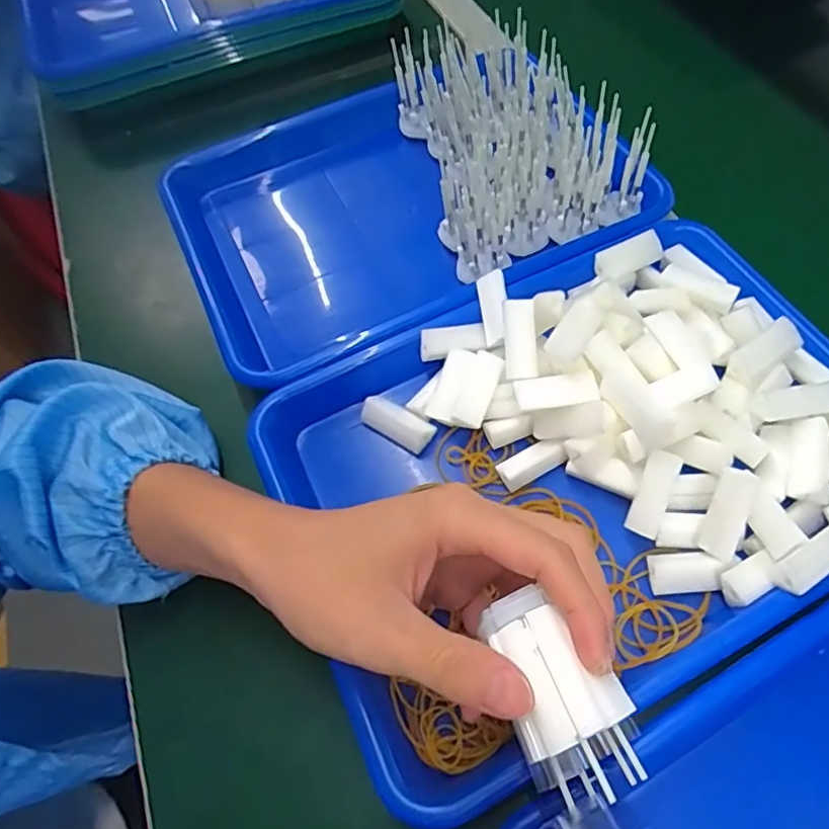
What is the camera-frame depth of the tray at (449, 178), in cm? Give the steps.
Edges: (203, 307), (649, 110)
Real size across the view ≈ 36.7 cm
Size in pixels = √((649 - 203)² + (307 - 110)²) = 488 px
Focal length ≈ 600 px
Depth = focal length × real size / size in pixels = 600 × 36.7 / 488 = 45.1 cm
